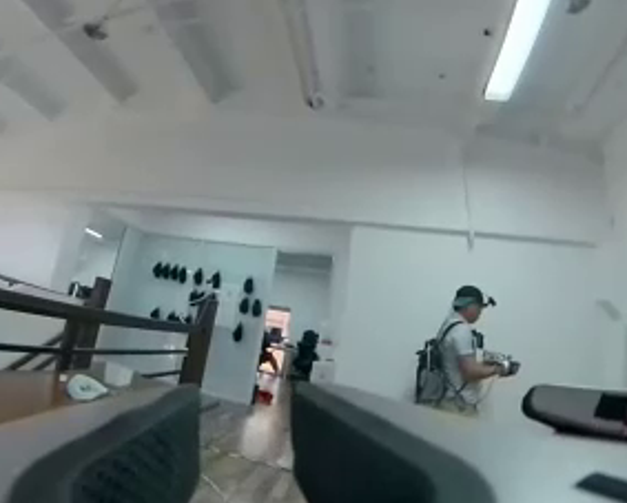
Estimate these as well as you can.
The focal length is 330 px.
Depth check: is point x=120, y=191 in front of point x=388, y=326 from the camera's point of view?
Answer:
No
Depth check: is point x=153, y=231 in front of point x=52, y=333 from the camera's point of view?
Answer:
No
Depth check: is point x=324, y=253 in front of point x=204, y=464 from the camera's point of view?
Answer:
No
